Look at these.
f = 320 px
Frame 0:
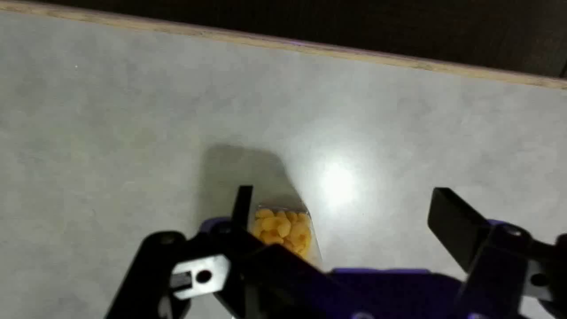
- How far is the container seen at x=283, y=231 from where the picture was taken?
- The container seen at x=283, y=231 sits 42.8 cm from the camera.
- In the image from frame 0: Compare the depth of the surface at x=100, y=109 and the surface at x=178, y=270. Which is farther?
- Of the two, the surface at x=100, y=109 and the surface at x=178, y=270, the farther is the surface at x=100, y=109.
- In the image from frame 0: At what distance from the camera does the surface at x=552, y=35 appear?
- Seen from the camera, the surface at x=552, y=35 lies at a depth of 116.8 cm.
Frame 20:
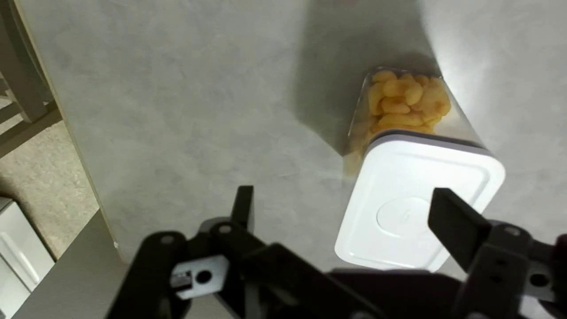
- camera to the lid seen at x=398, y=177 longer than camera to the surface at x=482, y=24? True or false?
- False
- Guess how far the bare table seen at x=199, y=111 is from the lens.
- Looking through the camera, the bare table seen at x=199, y=111 is about 45.3 cm away.
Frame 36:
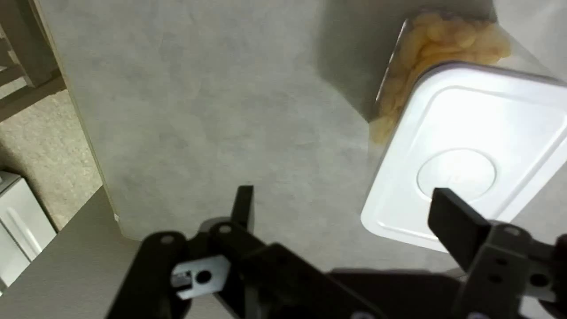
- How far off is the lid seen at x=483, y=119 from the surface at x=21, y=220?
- The distance separating the surface at x=21, y=220 and the lid seen at x=483, y=119 is roughly 255.8 cm.
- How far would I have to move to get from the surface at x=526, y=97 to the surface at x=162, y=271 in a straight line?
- The surface at x=526, y=97 and the surface at x=162, y=271 sit about 21.0 cm from each other.
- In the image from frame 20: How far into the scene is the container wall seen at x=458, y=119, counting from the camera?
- From the lens, the container wall seen at x=458, y=119 is about 29.6 cm away.
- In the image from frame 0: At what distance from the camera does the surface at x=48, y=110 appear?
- Along the camera's viewing axis, the surface at x=48, y=110 is 41.0 cm out.
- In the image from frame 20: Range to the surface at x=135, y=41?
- The surface at x=135, y=41 appears at a camera distance of 40.2 cm.
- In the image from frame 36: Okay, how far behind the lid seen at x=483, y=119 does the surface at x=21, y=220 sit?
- The depth gap between the lid seen at x=483, y=119 and the farther surface at x=21, y=220 is 181.6 cm.
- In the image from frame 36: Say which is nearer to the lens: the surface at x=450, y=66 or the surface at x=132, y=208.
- The surface at x=450, y=66 and the surface at x=132, y=208 differ in depth, and the closer of them is the surface at x=450, y=66.
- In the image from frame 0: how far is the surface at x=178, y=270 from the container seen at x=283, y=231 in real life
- The real-world distance between the container seen at x=283, y=231 and the surface at x=178, y=270 is approximately 33.6 cm.
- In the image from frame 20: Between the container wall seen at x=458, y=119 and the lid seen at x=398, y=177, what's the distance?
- The real-world distance between the container wall seen at x=458, y=119 and the lid seen at x=398, y=177 is approximately 9.3 cm.
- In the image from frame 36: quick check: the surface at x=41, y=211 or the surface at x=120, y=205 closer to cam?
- Between the surface at x=41, y=211 and the surface at x=120, y=205, the lens is nearest to the surface at x=120, y=205.
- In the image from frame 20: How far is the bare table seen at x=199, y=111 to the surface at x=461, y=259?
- The bare table seen at x=199, y=111 and the surface at x=461, y=259 are 38.8 cm apart.
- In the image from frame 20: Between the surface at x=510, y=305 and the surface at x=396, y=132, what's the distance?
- The surface at x=396, y=132 lies at a distance from the surface at x=510, y=305 of about 19.0 cm.
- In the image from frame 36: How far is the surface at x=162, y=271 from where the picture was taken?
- The estimated depth of the surface at x=162, y=271 from the camera is 9.2 cm.
